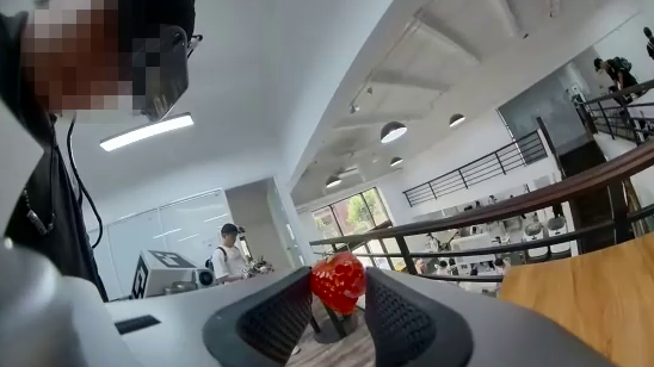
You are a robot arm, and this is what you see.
How far should the jaws open to grab the red strawberry, in m?
Answer: 0.031
What's the depth of the red strawberry in this frame, in m?
Answer: 0.095
